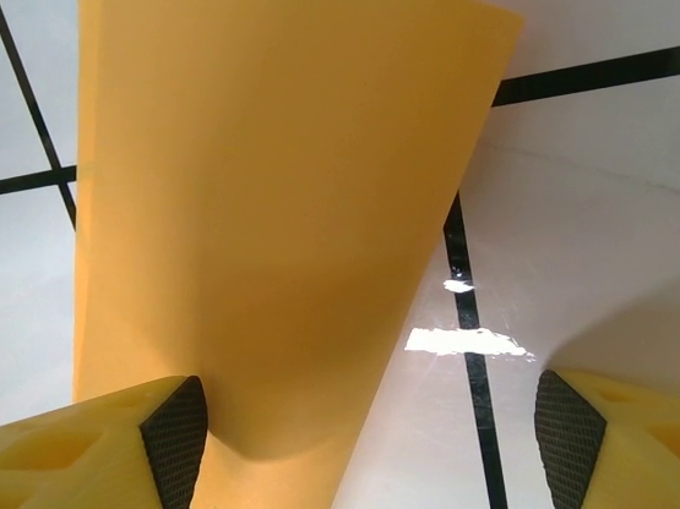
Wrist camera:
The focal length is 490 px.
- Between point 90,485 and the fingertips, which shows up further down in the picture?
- Point 90,485
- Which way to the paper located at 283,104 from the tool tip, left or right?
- Left
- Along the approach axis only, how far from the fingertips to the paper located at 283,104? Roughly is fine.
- 2 cm
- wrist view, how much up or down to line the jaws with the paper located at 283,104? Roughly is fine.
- 5 cm up
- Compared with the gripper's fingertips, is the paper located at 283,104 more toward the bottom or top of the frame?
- Top
